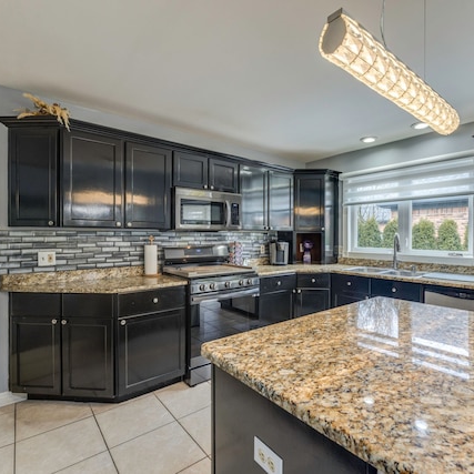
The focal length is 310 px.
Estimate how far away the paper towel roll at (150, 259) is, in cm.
305.7
